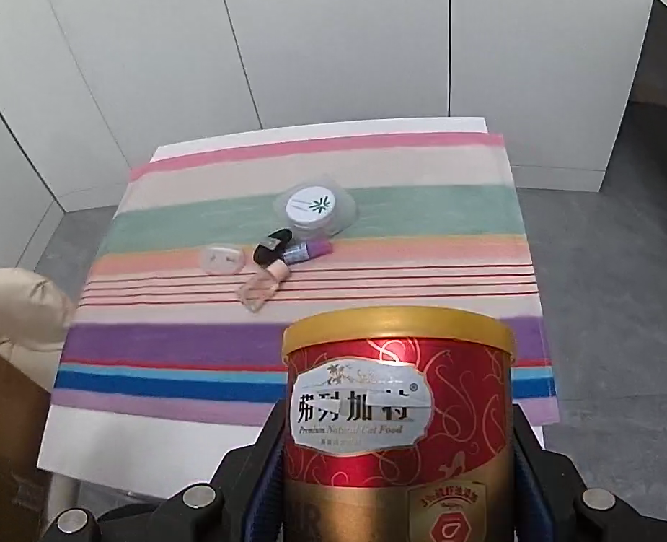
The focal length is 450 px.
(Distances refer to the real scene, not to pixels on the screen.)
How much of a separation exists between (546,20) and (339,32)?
0.420 metres

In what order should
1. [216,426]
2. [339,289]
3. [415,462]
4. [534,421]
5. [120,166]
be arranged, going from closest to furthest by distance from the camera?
[415,462]
[534,421]
[216,426]
[339,289]
[120,166]

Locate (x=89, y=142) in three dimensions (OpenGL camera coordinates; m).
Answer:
(-0.729, 0.382, -1.138)

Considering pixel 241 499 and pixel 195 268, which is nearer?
pixel 241 499

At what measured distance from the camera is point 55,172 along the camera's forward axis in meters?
1.244

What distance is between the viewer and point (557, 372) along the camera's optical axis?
785 mm

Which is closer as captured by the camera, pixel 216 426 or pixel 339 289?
pixel 216 426

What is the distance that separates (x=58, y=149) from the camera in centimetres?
116.6

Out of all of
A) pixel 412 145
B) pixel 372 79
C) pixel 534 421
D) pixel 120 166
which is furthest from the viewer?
pixel 120 166

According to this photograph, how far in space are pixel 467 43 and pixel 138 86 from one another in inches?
30.57

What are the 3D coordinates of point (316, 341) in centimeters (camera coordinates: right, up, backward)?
(-0.4, -1.4, -9.0)

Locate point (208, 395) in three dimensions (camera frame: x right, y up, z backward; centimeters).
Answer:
(-12.3, -11.8, -40.8)

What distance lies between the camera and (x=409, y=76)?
886 millimetres

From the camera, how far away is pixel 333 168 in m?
0.572

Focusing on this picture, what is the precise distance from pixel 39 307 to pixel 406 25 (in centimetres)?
80.2

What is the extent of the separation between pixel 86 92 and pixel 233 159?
0.712m

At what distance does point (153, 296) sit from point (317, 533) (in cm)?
46.9

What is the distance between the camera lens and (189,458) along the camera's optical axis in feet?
1.222

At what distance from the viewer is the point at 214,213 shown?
0.561 meters

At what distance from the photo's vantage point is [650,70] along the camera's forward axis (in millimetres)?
1171

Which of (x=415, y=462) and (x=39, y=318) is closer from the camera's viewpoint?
(x=415, y=462)

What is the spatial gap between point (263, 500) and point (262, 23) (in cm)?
94.4

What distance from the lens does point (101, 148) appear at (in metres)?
1.154
